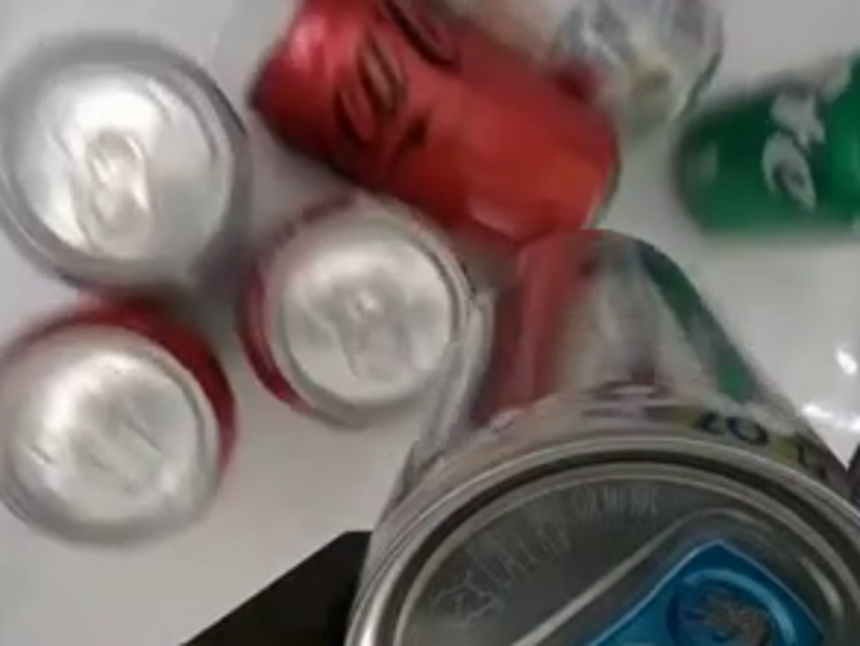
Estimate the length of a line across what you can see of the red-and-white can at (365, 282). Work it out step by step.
Actual size ≈ 5.8 cm
Edges: (302, 410), (402, 210)
Size in pixels = √((402 − 302)² + (410 − 210)²) = 224 px
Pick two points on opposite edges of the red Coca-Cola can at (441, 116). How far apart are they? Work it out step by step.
Actual size ≈ 11.4 cm
Edges: (289, 31), (601, 207)
Size in pixels = √((601 − 289)² + (207 − 31)²) = 358 px
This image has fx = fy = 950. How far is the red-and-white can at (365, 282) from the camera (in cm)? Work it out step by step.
Depth = focal length × actual size ÷ size in pixels = 950 × 5.8 ÷ 224 = 24.6 cm
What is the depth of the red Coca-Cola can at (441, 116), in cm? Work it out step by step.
Depth = focal length × actual size ÷ size in pixels = 950 × 11.4 ÷ 358 = 30.3 cm
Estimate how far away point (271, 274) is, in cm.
23.9
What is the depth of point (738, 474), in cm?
7.7
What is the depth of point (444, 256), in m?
0.252
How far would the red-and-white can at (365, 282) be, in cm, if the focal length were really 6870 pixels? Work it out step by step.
Depth = focal length × actual size ÷ size in pixels = 6870 × 5.8 ÷ 224 = 177.9 cm
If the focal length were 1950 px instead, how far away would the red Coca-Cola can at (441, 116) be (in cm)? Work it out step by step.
Depth = focal length × actual size ÷ size in pixels = 1950 × 11.4 ÷ 358 = 62.1 cm
